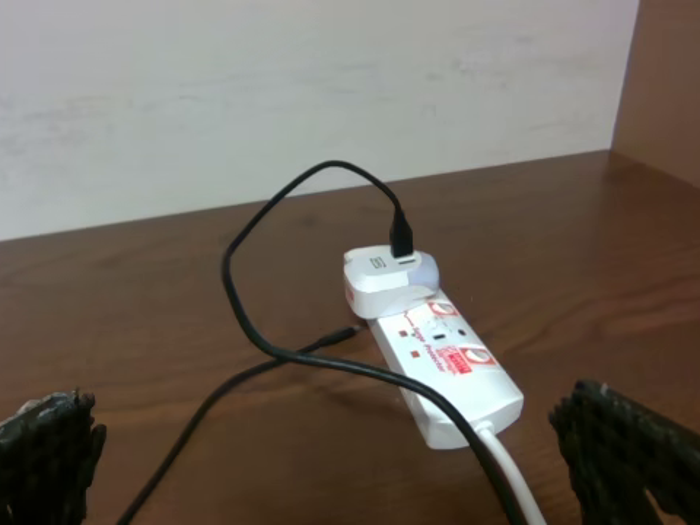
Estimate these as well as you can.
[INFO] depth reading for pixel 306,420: 304 millimetres
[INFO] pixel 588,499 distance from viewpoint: 86 millimetres
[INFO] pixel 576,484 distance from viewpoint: 89 millimetres
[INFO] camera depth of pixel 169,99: 516 millimetres
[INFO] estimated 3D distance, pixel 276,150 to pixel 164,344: 295 millimetres
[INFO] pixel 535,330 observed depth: 367 millimetres
